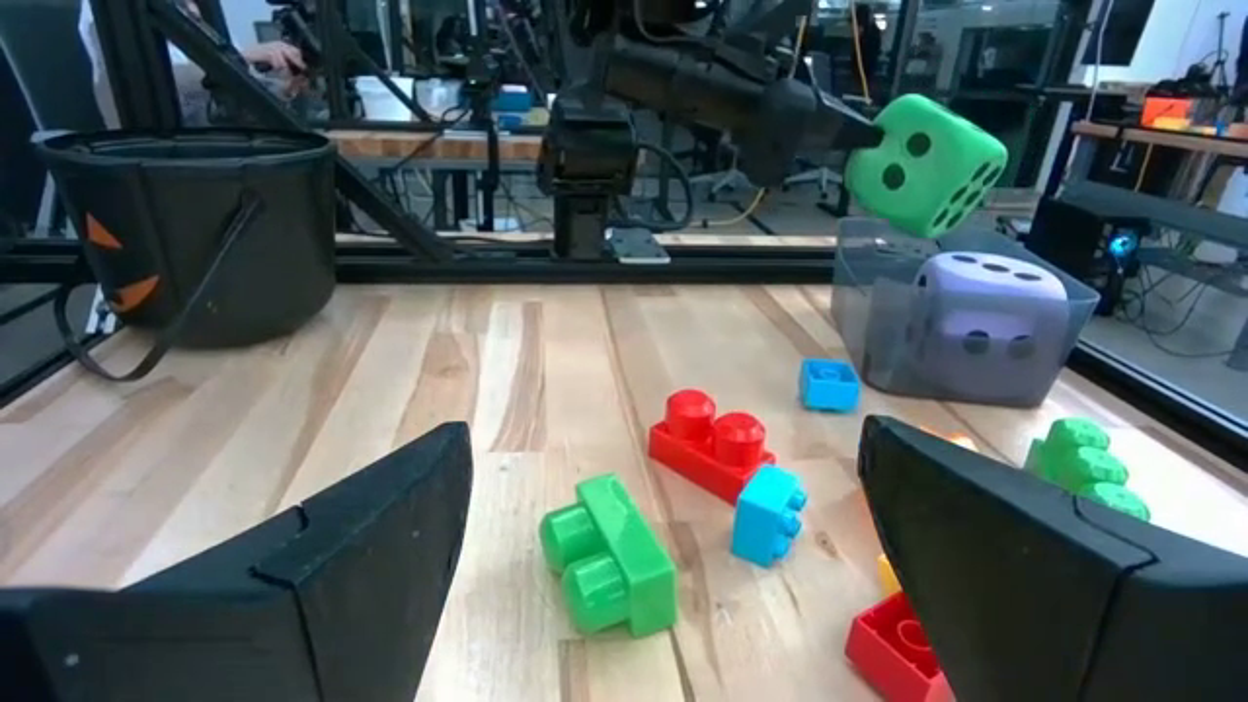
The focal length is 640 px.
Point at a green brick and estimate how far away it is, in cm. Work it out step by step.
Position in the image: (605, 552)
Endpoints: (577, 490), (642, 634)
Size in pixels = sqrt((642 - 577)^2 + (634 - 490)^2) = 158 px
True size: about 6.6 cm
Distance = focal length * true size / size in pixels = 640 * 6.6 / 158 = 26.7 cm
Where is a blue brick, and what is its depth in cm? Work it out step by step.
Position in the image: (769, 504)
Endpoints: (750, 561), (785, 472)
Size in pixels = sqrt((785 - 750)^2 + (561 - 472)^2) = 96 px
True size: about 4.3 cm
Distance = focal length * true size / size in pixels = 640 * 4.3 / 96 = 28.7 cm
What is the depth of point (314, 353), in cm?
45.6
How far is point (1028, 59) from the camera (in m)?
4.681
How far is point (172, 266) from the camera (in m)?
0.404
